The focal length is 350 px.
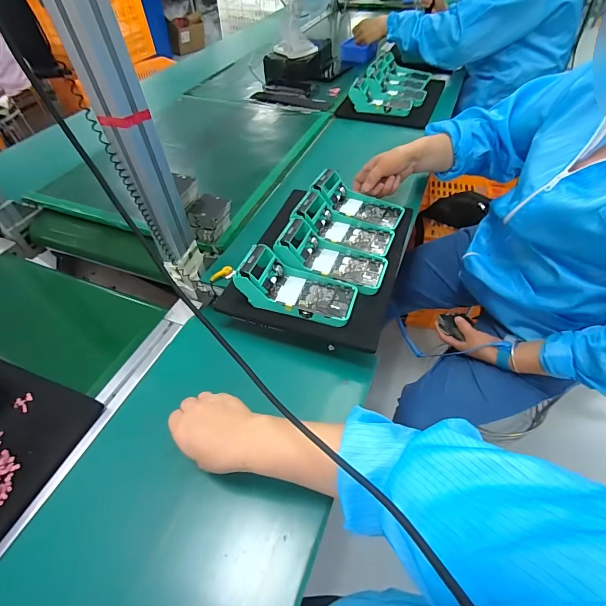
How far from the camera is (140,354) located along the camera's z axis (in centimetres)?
52.4

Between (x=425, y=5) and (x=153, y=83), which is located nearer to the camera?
(x=425, y=5)

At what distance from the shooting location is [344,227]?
24.66 inches

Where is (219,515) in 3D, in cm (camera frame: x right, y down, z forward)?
(-9.3, 23.7, 39.0)

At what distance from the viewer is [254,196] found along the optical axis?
2.396 feet

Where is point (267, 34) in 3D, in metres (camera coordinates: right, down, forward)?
(-0.206, -1.558, 2.027)

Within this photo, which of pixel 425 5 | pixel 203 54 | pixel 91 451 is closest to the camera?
pixel 91 451

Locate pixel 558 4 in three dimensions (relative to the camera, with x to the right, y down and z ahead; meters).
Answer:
(0.682, -0.798, 0.935)

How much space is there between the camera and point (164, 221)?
478 millimetres

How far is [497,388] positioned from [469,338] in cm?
10.6

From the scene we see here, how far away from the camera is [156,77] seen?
1.628 m

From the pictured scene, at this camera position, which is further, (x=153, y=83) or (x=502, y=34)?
(x=153, y=83)

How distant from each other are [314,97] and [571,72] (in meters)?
0.629

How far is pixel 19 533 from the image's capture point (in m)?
0.375

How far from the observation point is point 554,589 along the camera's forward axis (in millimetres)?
158

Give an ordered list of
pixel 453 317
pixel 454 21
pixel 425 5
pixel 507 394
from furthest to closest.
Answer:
pixel 425 5, pixel 454 21, pixel 453 317, pixel 507 394

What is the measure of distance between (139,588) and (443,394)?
59.4 centimetres

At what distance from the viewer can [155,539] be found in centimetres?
38.1

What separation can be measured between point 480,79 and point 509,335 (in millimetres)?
923

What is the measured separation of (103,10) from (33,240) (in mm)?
582

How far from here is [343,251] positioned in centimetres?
58.3

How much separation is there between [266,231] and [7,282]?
53.3cm

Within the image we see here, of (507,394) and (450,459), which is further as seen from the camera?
(507,394)
